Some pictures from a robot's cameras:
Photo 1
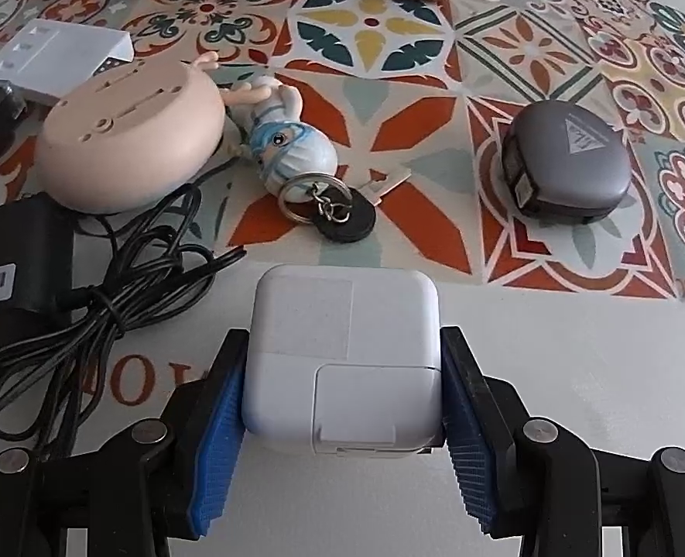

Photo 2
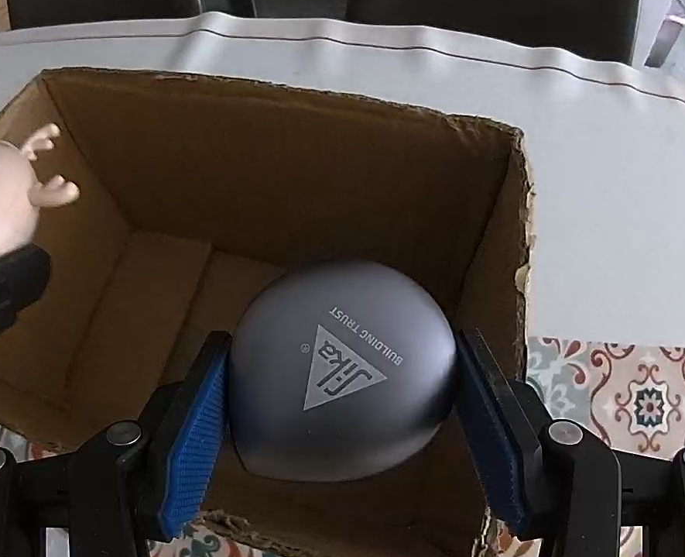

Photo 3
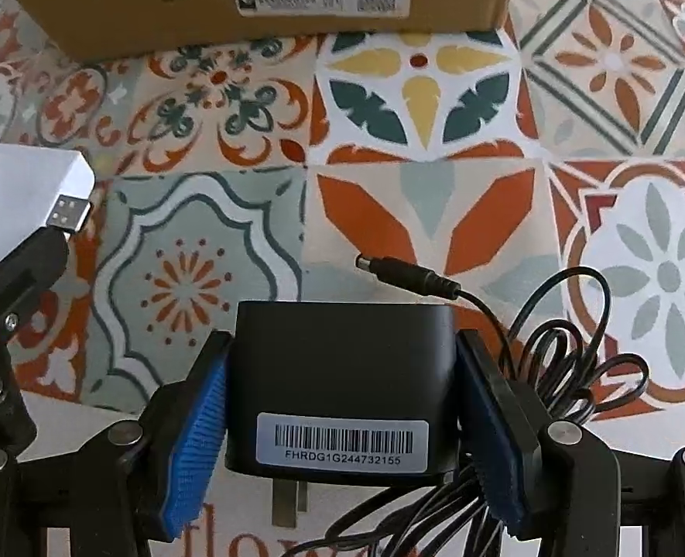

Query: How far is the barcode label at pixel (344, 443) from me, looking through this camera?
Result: ~3.9 inches
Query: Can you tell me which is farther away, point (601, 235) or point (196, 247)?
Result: Point (196, 247)
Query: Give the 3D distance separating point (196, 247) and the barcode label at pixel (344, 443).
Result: ~4.4 inches
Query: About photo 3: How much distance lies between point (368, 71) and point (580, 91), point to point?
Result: ~3.7 inches
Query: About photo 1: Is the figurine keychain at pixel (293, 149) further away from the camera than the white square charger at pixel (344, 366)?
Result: Yes
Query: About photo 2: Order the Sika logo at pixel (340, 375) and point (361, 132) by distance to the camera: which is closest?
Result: The Sika logo at pixel (340, 375)
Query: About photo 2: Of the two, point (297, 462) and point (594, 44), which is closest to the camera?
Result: Point (297, 462)
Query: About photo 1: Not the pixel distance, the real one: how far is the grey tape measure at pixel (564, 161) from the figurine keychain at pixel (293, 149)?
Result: ~3.8 inches
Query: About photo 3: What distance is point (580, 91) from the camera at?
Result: ~6.9 inches
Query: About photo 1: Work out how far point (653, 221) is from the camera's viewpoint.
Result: ~7.1 inches
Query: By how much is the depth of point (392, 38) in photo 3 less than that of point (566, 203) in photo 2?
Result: 5.1 inches
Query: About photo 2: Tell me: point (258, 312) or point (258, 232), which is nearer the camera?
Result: Point (258, 312)
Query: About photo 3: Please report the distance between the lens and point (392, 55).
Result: ~7.6 inches
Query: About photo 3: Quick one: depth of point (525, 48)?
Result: ~7.2 inches
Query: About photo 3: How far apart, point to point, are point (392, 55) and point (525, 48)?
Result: ~2.4 inches
